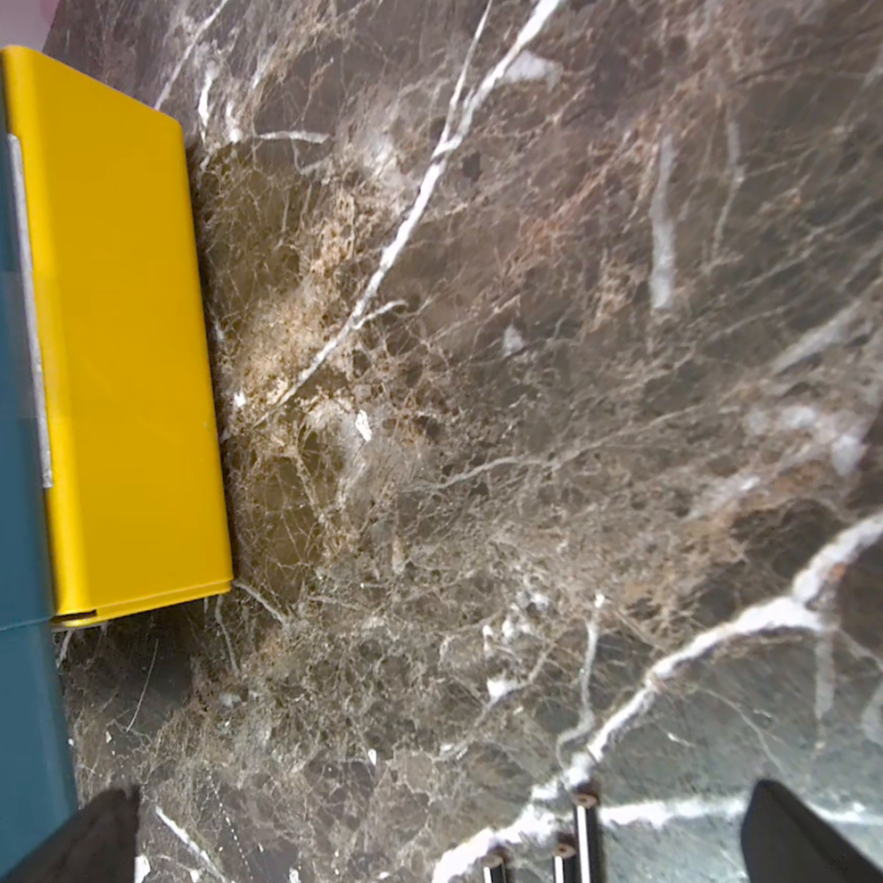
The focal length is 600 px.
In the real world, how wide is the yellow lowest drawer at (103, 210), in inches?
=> 2.7 in
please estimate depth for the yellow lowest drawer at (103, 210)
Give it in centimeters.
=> 24.4 cm
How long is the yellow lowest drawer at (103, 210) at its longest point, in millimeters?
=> 205 mm
